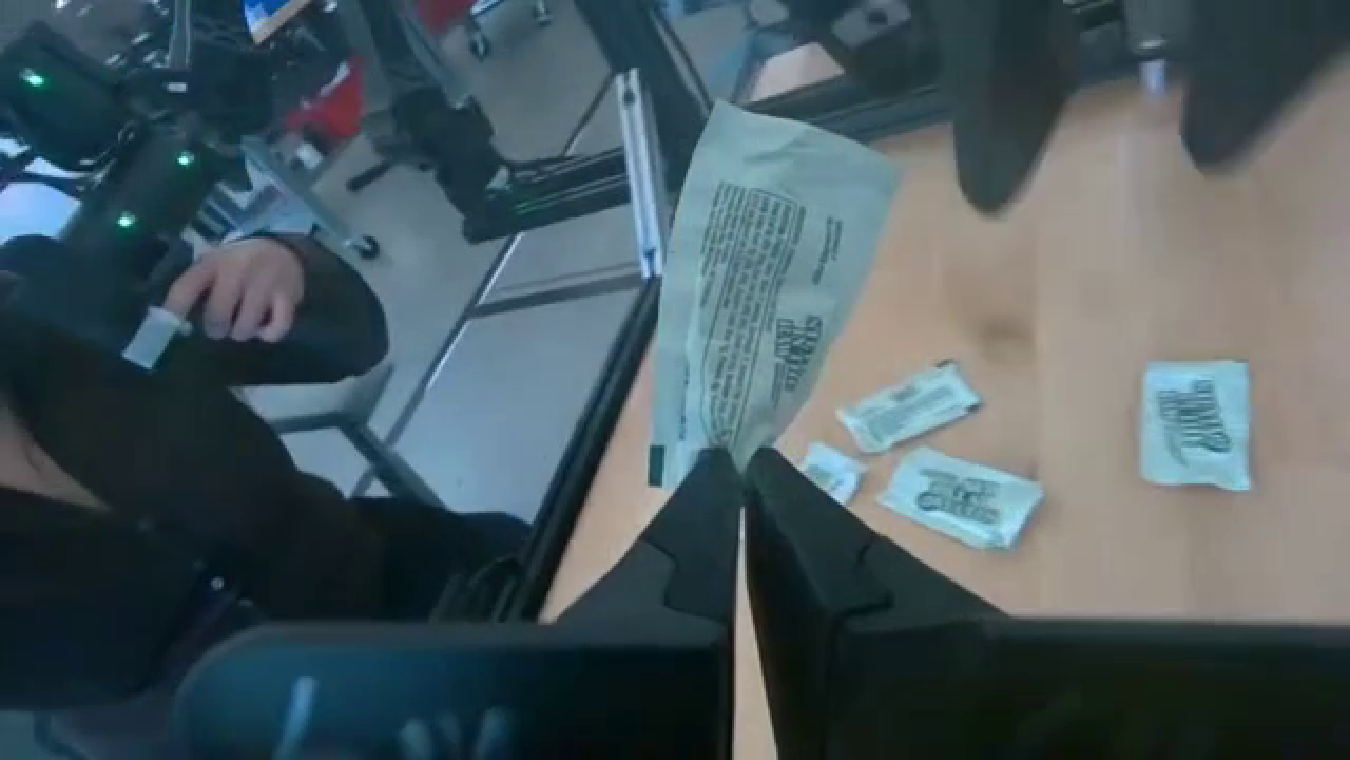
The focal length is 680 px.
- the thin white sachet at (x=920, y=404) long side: 5.9 cm
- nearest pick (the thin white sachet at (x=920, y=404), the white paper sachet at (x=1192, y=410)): The white paper sachet
